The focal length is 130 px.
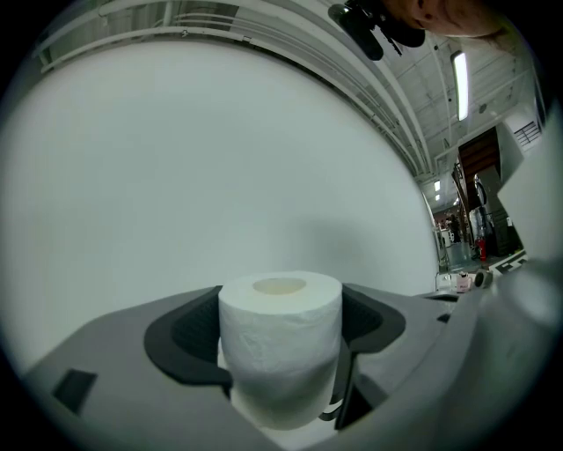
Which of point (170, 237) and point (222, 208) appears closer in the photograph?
point (170, 237)

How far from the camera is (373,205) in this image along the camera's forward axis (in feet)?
1.33

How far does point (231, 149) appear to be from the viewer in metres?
0.22

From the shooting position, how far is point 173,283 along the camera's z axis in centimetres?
12.9

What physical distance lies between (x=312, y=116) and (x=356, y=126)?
1.640 feet

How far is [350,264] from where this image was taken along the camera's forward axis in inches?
10.64

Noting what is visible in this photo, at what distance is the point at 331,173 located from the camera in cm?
33.4

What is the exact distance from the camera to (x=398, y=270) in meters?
0.39

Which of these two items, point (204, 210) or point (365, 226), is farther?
point (365, 226)

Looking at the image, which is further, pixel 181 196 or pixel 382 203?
pixel 382 203

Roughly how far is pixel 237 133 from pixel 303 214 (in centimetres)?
21.3

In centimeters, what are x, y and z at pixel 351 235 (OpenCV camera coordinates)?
(16.9, 2.8, 29.8)

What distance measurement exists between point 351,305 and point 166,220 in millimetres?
216

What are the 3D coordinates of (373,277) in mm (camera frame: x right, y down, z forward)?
(250, 144, 304)

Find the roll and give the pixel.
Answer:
[280,343]

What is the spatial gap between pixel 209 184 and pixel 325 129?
465 mm

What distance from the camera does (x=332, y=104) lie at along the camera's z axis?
0.63m

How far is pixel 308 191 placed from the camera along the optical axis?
27.0 cm
